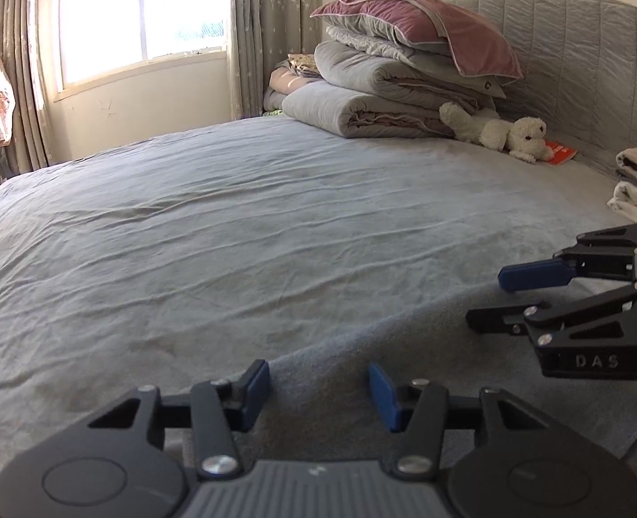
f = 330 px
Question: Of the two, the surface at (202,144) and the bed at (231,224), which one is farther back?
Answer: surface at (202,144)

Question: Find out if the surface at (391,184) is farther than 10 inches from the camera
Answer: yes

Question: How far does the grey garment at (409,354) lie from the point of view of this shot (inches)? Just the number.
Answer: 6.2

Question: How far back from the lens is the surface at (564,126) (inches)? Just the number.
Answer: 30.7

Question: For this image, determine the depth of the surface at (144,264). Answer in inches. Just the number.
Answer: 12.7

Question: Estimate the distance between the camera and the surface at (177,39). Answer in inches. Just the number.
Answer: 76.2

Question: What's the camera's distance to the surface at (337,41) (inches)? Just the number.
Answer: 43.2

